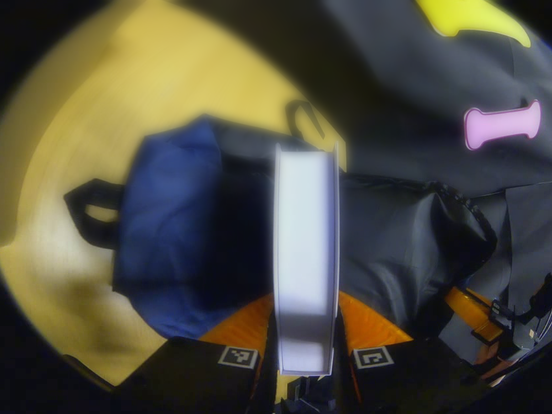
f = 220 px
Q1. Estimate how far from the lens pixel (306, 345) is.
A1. About 11 cm

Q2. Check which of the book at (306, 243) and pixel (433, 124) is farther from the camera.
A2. Pixel (433, 124)

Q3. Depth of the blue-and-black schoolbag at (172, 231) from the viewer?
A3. About 18 cm

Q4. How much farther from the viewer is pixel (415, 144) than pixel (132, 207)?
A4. About 33 cm

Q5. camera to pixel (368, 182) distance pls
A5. About 20 cm

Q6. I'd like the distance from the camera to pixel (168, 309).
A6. About 16 cm

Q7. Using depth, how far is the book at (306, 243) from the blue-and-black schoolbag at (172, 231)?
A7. About 13 cm

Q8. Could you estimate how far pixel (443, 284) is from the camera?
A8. About 15 cm

